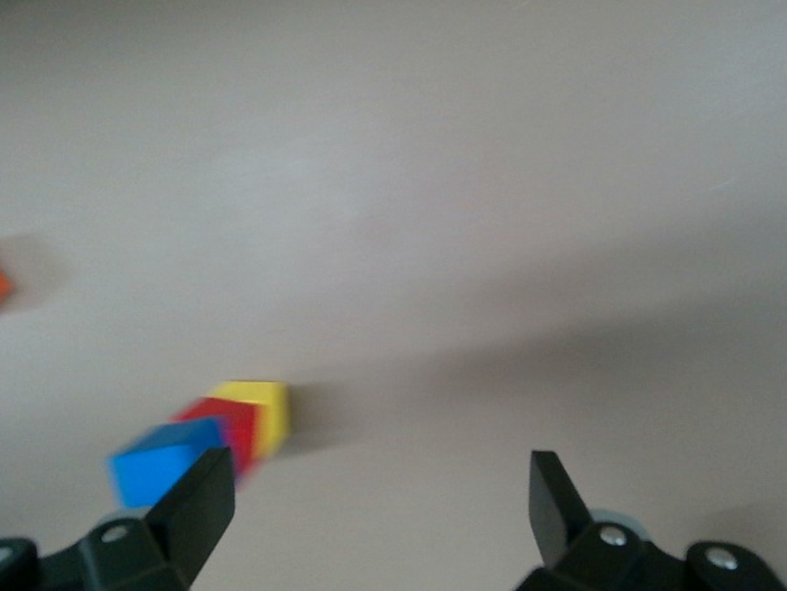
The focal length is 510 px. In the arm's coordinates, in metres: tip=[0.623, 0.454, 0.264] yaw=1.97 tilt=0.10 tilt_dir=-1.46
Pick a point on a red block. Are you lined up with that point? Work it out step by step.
Red block: pixel (236, 415)
Where the gripper would land: (433, 322)
Error right in the picture ≈ -0.142 m
Error up in the picture ≈ -0.055 m
Picture right, in the arm's axes = (cos(yaw), sin(yaw)) = (cos(1.97), sin(1.97)) = (-0.389, 0.921)
Picture up, in the arm's axes = (-sin(yaw), cos(yaw)) = (-0.921, -0.389)
Move = error right * picture right + error up * picture up = -0.142 * (-0.389, 0.921) + (-0.055) * (-0.921, -0.389) = (0.106, -0.109) m
Target = tip + move = (0.623, 0.454) + (0.106, -0.109) = (0.729, 0.345) m
Distance to move = sqrt(0.106^2 + (-0.109)^2) = 0.152 m
Lined up (within 0.02 m)? 0.152 >= 0.02, so no
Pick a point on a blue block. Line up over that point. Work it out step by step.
Blue block: pixel (154, 461)
Where the gripper would land: (433, 322)
Error right in the picture ≈ -0.159 m
Error up in the picture ≈ -0.058 m
Picture right, in the arm's axes = (cos(yaw), sin(yaw)) = (cos(1.97), sin(1.97)) = (-0.389, 0.921)
Picture up, in the arm's axes = (-sin(yaw), cos(yaw)) = (-0.921, -0.389)
Move = error right * picture right + error up * picture up = -0.159 * (-0.389, 0.921) + (-0.058) * (-0.921, -0.389) = (0.115, -0.124) m
Target = tip + move = (0.623, 0.454) + (0.115, -0.124) = (0.738, 0.330) m
Distance to move = sqrt(0.115^2 + (-0.124)^2) = 0.169 m
Lined up before moving (within 0.02 m)? 0.169 >= 0.02, so no
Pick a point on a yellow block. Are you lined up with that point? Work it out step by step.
Yellow block: pixel (270, 395)
Where the gripper would land: (433, 322)
Error right in the picture ≈ -0.134 m
Error up in the picture ≈ -0.056 m
Picture right, in the arm's axes = (cos(yaw), sin(yaw)) = (cos(1.97), sin(1.97)) = (-0.389, 0.921)
Picture up, in the arm's axes = (-sin(yaw), cos(yaw)) = (-0.921, -0.389)
Move = error right * picture right + error up * picture up = -0.134 * (-0.389, 0.921) + (-0.056) * (-0.921, -0.389) = (0.104, -0.102) m
Target = tip + move = (0.623, 0.454) + (0.104, -0.102) = (0.727, 0.352) m
Distance to move = sqrt(0.104^2 + (-0.102)^2) = 0.146 m
Lined up (within 0.02 m)? 0.146 >= 0.02, so no
